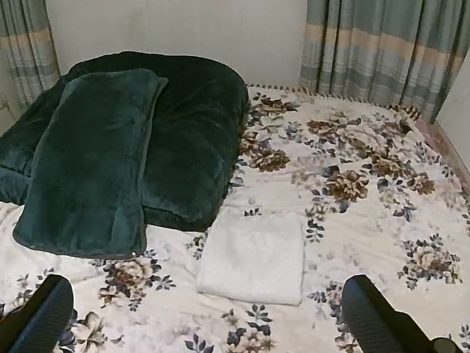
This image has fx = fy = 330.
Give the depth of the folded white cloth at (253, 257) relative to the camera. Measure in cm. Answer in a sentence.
The distance from the camera to the folded white cloth at (253, 257) is 73.9 centimetres.
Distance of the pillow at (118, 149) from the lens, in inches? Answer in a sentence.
The pillow at (118, 149) lies at roughly 34.9 inches from the camera.
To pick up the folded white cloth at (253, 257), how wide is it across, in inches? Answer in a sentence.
The real-world width of the folded white cloth at (253, 257) is close to 9.4 inches.
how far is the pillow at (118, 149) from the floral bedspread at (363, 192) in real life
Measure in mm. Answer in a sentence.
The distance of the floral bedspread at (363, 192) from the pillow at (118, 149) is about 742 millimetres.
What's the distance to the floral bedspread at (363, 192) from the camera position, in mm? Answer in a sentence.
The camera sees the floral bedspread at (363, 192) at a depth of 937 millimetres.
